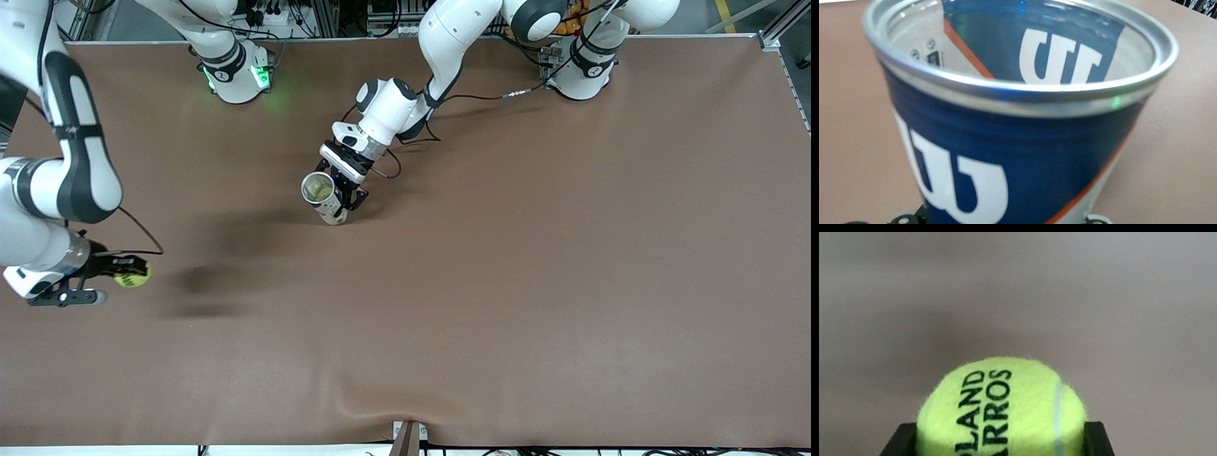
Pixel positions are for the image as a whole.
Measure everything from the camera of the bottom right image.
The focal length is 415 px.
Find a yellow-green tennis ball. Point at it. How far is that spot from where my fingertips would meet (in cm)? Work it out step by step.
Where the fingertips would meet: at (1001, 439), depth ≈ 16.4 cm
Yellow-green tennis ball: at (1002, 450), depth ≈ 12.3 cm
Ahead = object depth − fingertip depth = 12.3 − 16.4 = -4.1 cm
Right of the fingertips ≈ 0.3 cm
Down from the fingertips ≈ -1.1 cm
Straight-line distance = √(ahead² + right² + down²) = √((-4.1)² + 0.3² + (-1.1)²) = 4.3 cm
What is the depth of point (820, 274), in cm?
30.7
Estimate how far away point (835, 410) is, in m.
0.326
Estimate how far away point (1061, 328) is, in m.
0.316
